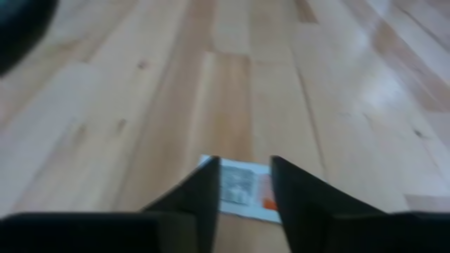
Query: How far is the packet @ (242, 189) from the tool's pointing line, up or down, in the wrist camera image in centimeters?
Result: down 2.3
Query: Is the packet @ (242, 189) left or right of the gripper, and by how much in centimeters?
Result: left 0.1
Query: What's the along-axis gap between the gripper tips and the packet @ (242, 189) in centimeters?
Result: 1.6
